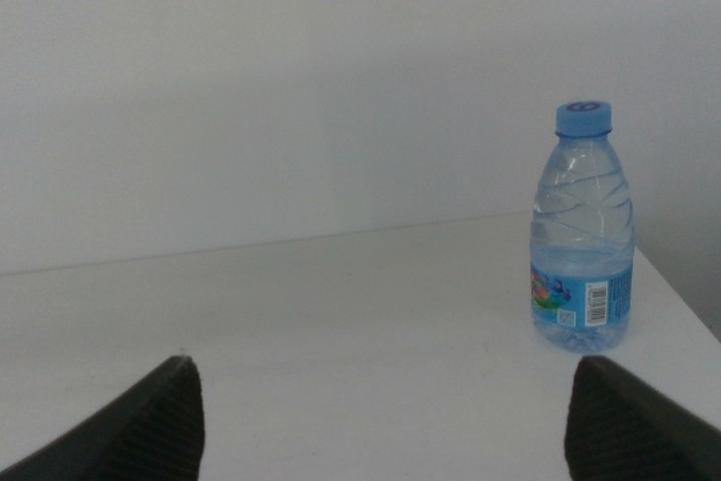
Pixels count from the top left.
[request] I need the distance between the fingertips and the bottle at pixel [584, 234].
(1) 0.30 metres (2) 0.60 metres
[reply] (1) 0.30 metres
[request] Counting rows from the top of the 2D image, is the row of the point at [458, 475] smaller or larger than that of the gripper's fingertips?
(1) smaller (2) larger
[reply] (2) larger
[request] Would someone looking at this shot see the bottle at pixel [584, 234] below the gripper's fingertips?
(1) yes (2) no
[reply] (2) no
